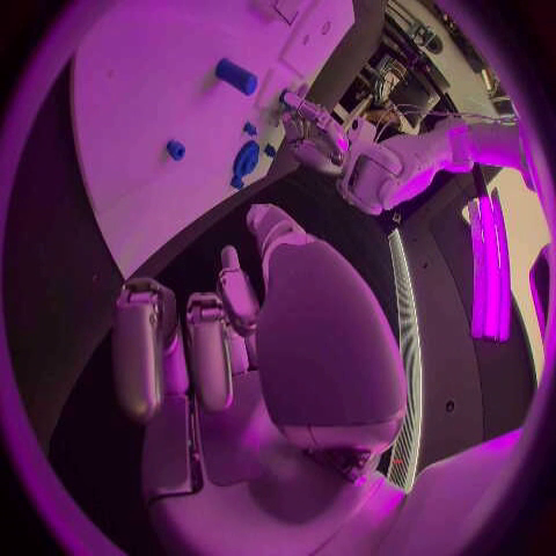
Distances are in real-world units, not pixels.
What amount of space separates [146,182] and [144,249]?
8.9cm

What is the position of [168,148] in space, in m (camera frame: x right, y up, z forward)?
(-0.095, 0.093, 0.102)

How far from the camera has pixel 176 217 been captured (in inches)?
7.58

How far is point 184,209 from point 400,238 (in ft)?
9.425

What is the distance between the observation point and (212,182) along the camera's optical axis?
0.221 m

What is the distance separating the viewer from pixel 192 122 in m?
0.108

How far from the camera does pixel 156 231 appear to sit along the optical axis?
0.551ft

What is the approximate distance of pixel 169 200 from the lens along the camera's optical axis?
15.8 cm

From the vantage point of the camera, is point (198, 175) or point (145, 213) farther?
point (198, 175)

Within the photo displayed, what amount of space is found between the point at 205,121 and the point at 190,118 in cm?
2.4

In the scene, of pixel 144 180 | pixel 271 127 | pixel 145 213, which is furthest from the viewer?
pixel 271 127

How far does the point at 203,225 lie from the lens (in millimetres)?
303

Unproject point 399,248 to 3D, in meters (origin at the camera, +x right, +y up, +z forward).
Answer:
(1.948, 0.371, 1.962)

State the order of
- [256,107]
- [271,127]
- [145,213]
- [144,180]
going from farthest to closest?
[271,127] > [256,107] > [145,213] > [144,180]

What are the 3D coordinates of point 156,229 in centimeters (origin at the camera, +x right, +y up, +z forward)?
(-15.4, 5.1, 16.7)

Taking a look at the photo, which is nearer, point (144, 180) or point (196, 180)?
point (144, 180)

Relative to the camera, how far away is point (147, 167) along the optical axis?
0.097 metres

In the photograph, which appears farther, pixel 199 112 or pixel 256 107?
pixel 256 107

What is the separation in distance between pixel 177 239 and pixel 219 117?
0.589 ft

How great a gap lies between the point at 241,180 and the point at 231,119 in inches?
4.82

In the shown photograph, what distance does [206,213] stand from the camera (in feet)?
0.930

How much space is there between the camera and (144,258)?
17.3 centimetres

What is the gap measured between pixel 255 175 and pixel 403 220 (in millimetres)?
2930
